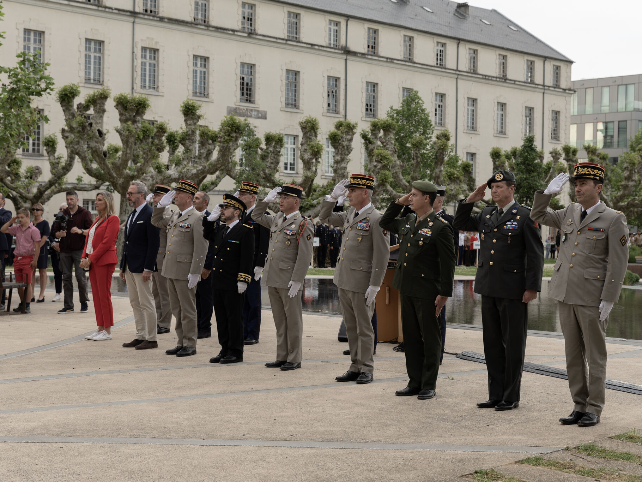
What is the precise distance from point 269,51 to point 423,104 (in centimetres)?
1150

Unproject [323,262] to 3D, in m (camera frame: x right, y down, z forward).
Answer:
(0.10, 0.93, 32.85)

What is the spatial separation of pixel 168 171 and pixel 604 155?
1111 inches

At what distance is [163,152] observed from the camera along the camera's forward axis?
4388cm

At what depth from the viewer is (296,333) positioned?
8.46 meters

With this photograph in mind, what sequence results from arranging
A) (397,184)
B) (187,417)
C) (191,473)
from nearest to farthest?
(191,473) → (187,417) → (397,184)

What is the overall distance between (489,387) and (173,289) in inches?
179

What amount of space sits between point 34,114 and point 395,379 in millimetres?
10664

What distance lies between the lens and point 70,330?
37.6 feet

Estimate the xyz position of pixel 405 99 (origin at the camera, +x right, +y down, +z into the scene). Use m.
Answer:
(5.44, -9.12, 49.64)

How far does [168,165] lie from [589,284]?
29.5m

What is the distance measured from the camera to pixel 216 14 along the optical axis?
4663cm

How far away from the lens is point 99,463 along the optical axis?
4.70 m

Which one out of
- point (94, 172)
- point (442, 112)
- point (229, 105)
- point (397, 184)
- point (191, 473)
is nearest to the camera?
point (191, 473)

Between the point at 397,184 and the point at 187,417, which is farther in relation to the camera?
the point at 397,184

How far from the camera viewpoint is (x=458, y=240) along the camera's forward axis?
35910 millimetres

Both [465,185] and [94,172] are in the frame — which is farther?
[465,185]

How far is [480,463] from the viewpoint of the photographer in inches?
187

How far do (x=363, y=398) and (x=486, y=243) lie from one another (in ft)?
5.73

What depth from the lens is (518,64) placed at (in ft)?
199

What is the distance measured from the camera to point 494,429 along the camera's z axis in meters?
5.74

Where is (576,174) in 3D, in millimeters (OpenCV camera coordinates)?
(2086, -542, 6287)

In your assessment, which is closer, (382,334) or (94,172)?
(382,334)
